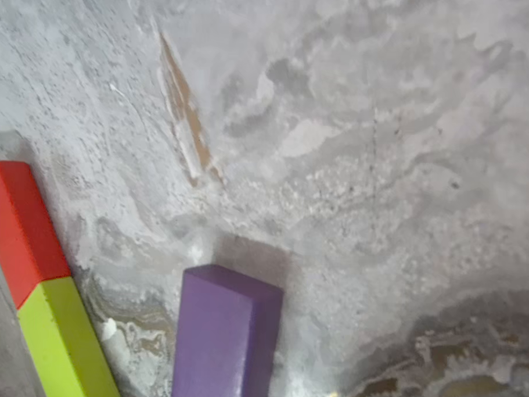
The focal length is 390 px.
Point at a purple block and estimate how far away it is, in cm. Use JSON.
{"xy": [227, 329], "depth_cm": 11.4}
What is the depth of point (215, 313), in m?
0.116
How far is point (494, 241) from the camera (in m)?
0.089
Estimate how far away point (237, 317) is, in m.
0.112
